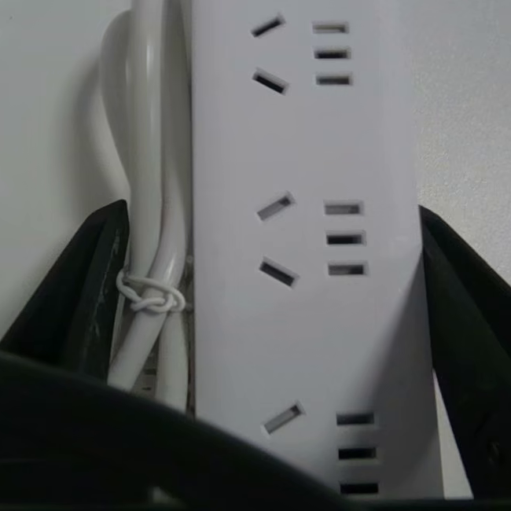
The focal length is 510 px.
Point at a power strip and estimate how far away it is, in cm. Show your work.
Pixel: (311, 332)
Edges: (193, 225), (417, 216)
Span in the image = √((417 − 193)² + (225 − 216)²) = 224 px
Real span ≈ 4.6 cm
Distance = focal length × real span / span in the image = 510 × 4.6 / 224 = 10.5 cm
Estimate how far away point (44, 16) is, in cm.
14.7
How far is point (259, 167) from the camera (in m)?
0.107
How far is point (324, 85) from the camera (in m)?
0.110
